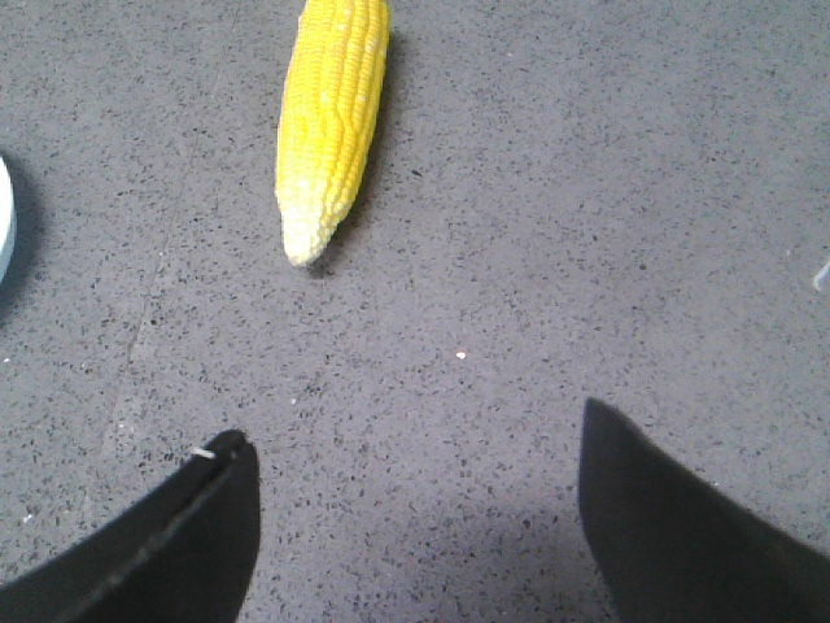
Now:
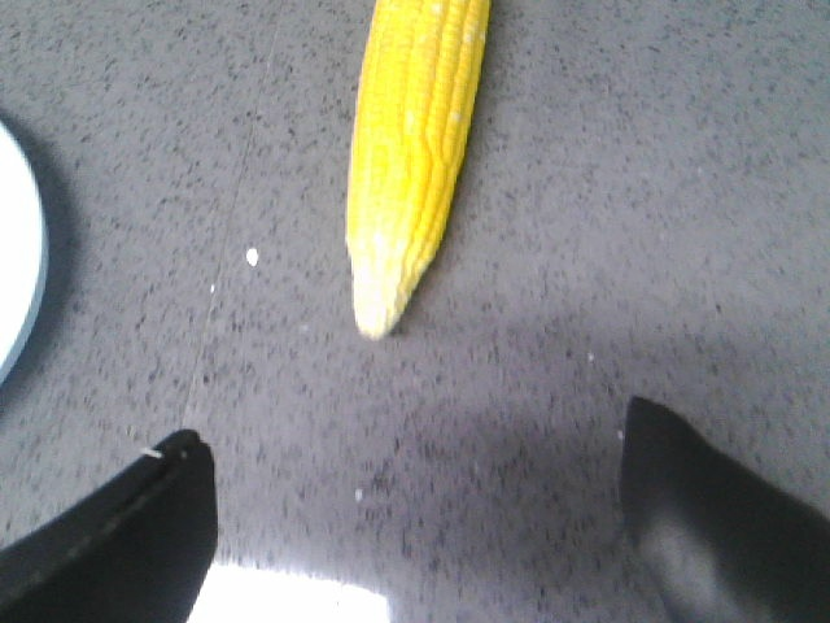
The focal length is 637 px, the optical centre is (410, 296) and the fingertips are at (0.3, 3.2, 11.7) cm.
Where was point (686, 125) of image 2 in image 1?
[554, 117]
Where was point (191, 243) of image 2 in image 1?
[143, 222]
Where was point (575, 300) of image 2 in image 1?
[475, 241]
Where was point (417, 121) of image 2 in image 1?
[329, 98]
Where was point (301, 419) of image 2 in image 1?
[240, 346]
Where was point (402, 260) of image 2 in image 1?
[322, 198]
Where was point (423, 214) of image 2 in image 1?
[338, 164]
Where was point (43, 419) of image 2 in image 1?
[2, 364]
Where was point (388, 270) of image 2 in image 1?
[311, 207]
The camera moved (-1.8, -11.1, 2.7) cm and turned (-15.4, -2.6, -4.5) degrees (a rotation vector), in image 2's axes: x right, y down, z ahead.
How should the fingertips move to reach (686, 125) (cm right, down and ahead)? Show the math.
Same point in image 1: (554, 117)
Lens distortion: small
Corrected for the turn = (554, 117) rotated by (15.4, 2.6, 4.5) degrees = (627, -76)
Disparity in y = -76 - 125 = -201 px
Pixels from centre = -76 - 296 = -372 px
Depth = (focal length · move down - pixels from centre · move ahead) / disparity = (637 · (-11.1) - (-372) · 2.7) / (-201) = (-7070.7 - (-1004.4)) / (-201) = -6066.3 / (-201) = 30.2 cm
Right of the camera ≈ 12.9 cm
Down from the camera ≈ -8.0 cm
Offset = (right, down, depth) - fingertips = (12.9, -8.0, 30.2) - (0.3, 3.2, 11.7) = (12.6, -11.2, 18.5) cm
Would closing now pinch that exact spot? no
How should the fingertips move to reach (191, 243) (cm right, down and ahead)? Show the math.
Same point in image 1: (143, 222)
Lens distortion: small
Corrected for the turn = (143, 222) rotated by (15.4, 2.6, 4.5) degrees = (172, 20)
Disparity in y = 20 - 243 = -223 px
Pixels from centre = 20 - 296 = -276 px
Depth = (focal length · move down - pixels from centre · move ahead) / disparity = (637 · (-11.1) - (-276) · 2.7) / (-223) = (-7070.7 - (-745.2)) / (-223) = -6325.5 / (-223) = 28.4 cm
Right of the camera = (x - centre x) · depth / focal length = (191 - 410) · 28.4 / 637 = -9.8 cm
Down from the camera = (y - centre y) · depth / focal length = (243 - 296) · 28.4 / 637 = -2.4 cm
Offset = (right, down, depth) - fingertips = (-9.8, -2.4, 28.4) - (0.3, 3.2, 11.7) = (-10.1, -5.6, 16.7) cm
Would closing now pinch that exact spot? no
